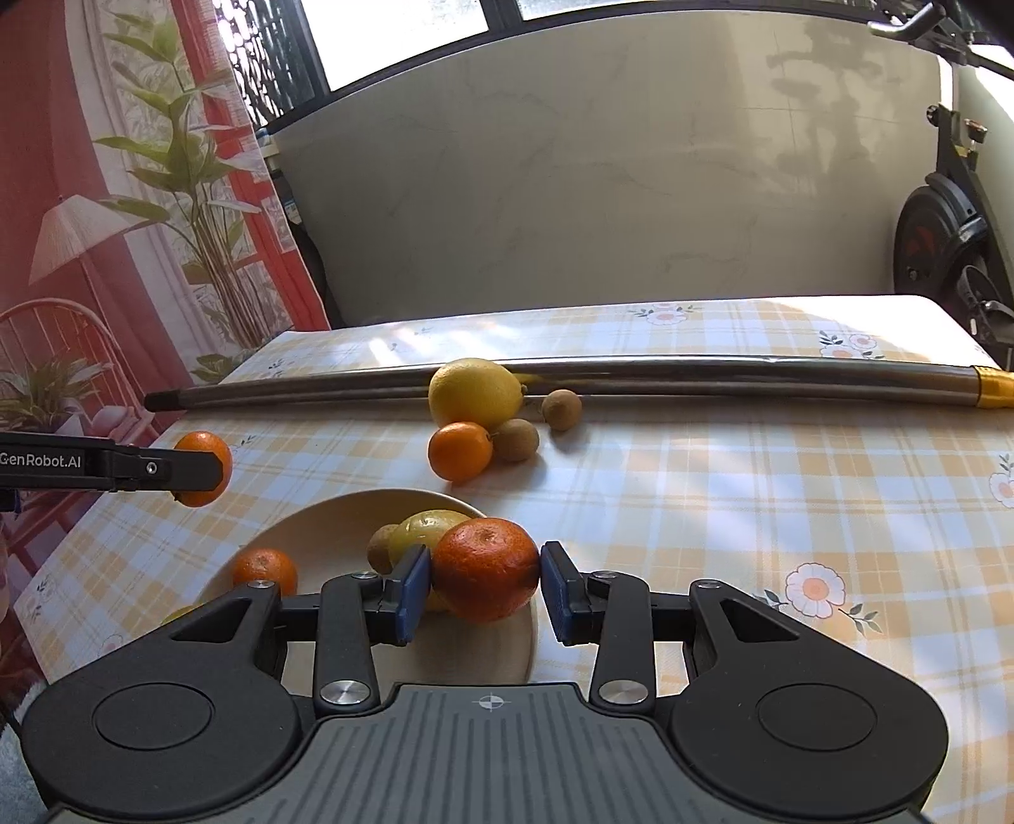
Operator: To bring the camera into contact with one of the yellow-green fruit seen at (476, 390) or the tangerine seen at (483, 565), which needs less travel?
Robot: the tangerine
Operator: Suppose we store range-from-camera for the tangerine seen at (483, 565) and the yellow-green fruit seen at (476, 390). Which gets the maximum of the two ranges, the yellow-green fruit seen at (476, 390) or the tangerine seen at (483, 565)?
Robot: the yellow-green fruit
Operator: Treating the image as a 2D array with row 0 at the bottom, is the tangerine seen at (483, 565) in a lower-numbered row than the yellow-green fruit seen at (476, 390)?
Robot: yes
